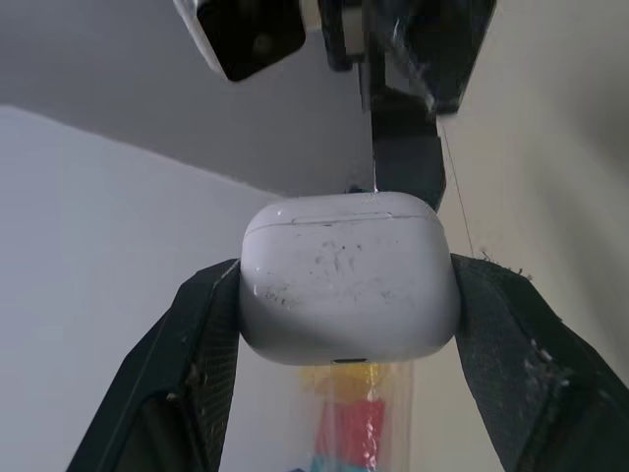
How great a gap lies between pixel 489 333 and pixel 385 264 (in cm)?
2.5

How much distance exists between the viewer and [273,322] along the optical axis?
0.279 ft

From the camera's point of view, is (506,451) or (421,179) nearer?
(506,451)

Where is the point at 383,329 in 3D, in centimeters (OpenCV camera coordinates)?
(1.5, 2.0, 8.4)

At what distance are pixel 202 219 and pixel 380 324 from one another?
799 mm

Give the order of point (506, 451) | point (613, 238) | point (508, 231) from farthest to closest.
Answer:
point (508, 231), point (613, 238), point (506, 451)

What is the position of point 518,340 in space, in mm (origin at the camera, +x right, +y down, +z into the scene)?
(35, 18, 66)

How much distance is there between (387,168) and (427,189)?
0.017 metres

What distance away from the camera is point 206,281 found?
3.30 inches

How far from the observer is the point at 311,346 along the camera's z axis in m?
0.086

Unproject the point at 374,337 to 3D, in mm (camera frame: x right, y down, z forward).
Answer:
(13, 22, 84)

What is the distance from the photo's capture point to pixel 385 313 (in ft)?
0.273

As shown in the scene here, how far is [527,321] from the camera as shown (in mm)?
66

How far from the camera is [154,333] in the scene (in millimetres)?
68

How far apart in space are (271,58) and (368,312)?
0.114 meters

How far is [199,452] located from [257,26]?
0.137 metres

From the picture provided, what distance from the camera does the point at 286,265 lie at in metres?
0.088

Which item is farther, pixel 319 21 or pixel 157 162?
pixel 157 162

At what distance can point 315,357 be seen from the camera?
0.088 metres

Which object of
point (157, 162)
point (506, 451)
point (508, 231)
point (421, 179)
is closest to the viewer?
point (506, 451)

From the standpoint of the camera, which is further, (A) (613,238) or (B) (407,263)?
(A) (613,238)

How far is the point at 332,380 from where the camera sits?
47.9cm
